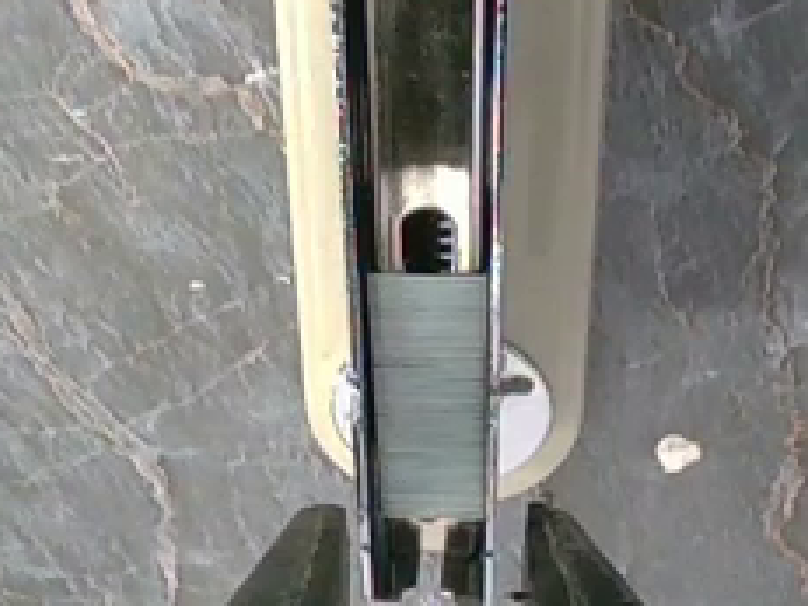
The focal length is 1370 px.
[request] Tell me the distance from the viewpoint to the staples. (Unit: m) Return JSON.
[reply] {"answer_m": 0.136}
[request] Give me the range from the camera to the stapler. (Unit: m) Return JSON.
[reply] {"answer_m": 0.137}
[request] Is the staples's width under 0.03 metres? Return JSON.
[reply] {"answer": true}
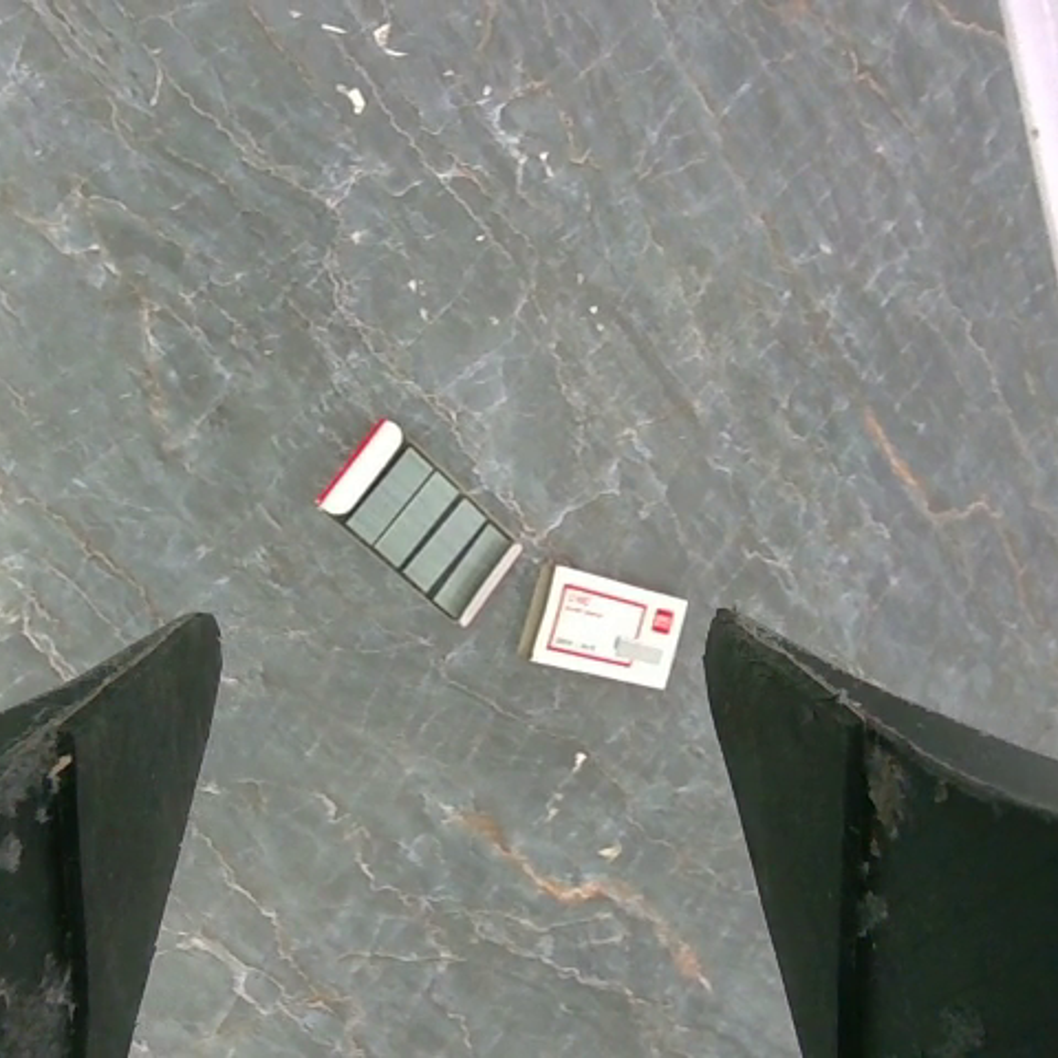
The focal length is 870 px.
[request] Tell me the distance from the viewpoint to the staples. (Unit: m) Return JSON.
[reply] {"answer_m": 0.314}
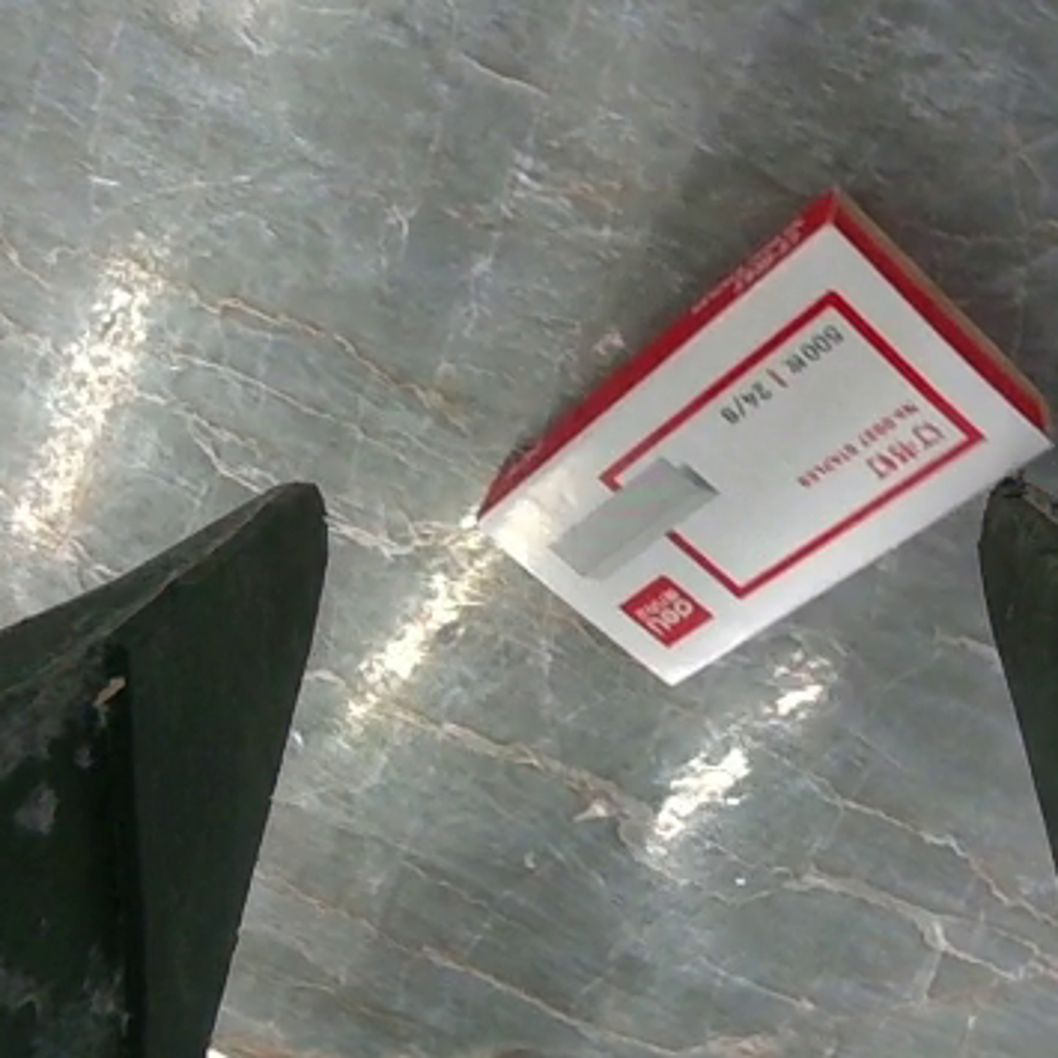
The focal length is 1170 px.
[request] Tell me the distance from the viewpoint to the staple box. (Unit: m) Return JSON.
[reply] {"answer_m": 0.146}
